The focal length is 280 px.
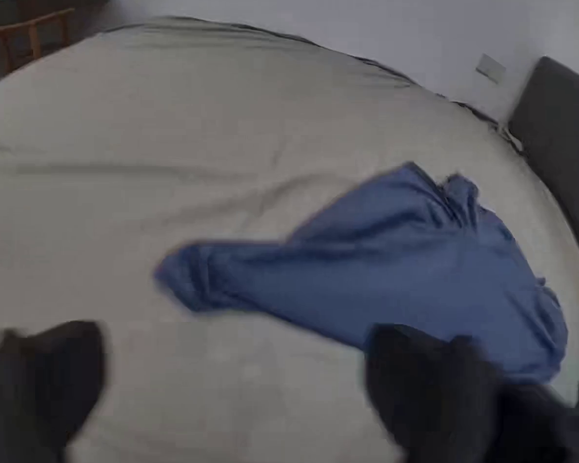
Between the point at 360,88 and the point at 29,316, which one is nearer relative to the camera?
the point at 29,316

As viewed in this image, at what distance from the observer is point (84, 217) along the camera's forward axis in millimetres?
256

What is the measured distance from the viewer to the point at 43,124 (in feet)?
1.075

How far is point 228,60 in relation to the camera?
0.682m

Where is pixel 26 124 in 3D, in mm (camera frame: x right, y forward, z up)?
(-470, 315, 185)

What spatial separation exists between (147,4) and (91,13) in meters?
0.404

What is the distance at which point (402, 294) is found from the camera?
0.320 m

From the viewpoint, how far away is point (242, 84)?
58.3 centimetres

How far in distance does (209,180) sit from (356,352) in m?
0.272

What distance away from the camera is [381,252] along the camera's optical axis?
13.83 inches

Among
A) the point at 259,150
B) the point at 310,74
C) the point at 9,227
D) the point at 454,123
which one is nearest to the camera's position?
the point at 9,227

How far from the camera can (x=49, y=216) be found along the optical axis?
23.8cm

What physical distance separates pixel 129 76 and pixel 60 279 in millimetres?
524

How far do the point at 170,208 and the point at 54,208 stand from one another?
5.83 inches

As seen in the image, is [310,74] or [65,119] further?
[310,74]

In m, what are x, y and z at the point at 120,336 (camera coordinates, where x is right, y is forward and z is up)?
(-0.143, 0.202, -0.098)

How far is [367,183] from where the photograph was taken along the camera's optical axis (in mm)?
435

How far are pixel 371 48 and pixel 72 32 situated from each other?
1730mm

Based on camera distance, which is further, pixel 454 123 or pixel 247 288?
pixel 454 123

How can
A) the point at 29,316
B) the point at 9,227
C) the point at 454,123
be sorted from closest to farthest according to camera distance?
the point at 29,316 < the point at 9,227 < the point at 454,123

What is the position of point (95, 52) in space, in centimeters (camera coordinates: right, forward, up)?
(-56.9, 57.1, 53.8)

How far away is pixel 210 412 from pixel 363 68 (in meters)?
1.189

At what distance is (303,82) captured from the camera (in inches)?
26.84
